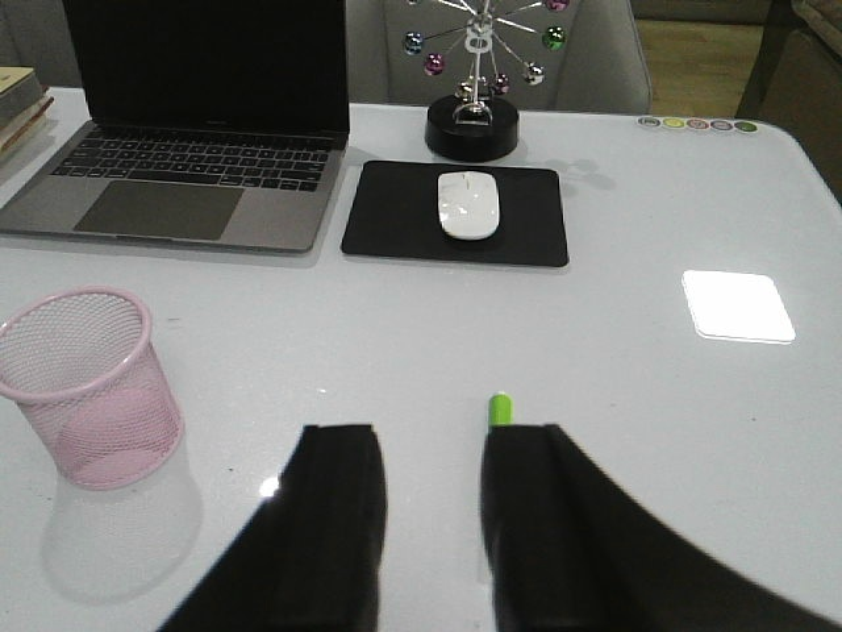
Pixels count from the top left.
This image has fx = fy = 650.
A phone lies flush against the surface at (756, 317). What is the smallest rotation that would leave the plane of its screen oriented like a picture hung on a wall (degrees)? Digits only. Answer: 89
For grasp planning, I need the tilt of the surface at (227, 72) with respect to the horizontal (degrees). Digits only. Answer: 82
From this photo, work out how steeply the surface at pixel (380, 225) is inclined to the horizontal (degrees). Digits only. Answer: 0
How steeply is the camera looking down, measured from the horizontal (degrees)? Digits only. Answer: 45
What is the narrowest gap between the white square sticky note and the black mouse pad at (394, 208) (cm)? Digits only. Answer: 9.9
